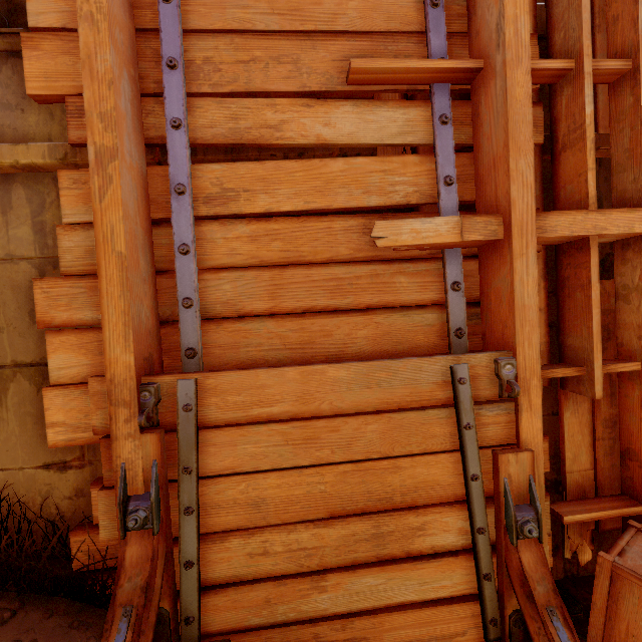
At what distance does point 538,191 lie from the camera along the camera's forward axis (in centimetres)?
202

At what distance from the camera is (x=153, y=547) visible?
4.75 ft

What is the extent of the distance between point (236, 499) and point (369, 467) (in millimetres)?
687

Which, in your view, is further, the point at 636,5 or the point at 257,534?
the point at 636,5

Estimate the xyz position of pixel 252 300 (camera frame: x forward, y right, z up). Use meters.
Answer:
(1.84, -0.39, 0.12)

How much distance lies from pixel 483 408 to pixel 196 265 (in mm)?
1742

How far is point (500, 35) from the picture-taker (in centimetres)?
163

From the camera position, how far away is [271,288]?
1849mm

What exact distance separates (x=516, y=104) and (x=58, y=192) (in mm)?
2552

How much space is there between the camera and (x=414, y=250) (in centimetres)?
192

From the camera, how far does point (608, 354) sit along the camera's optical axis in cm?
210

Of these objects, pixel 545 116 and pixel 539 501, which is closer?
pixel 539 501

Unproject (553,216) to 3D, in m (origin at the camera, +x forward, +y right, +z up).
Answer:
(1.73, 1.25, 0.57)

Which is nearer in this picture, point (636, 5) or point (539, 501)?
point (539, 501)

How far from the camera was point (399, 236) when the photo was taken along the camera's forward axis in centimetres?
170

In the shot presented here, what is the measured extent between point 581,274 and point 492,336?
64cm

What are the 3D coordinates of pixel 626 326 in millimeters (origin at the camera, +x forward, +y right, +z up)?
(1984, 1888, -34)

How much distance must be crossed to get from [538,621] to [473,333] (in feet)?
4.58

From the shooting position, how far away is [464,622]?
173 centimetres

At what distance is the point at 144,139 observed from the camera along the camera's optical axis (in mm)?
1764

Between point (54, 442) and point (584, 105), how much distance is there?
11.4 feet
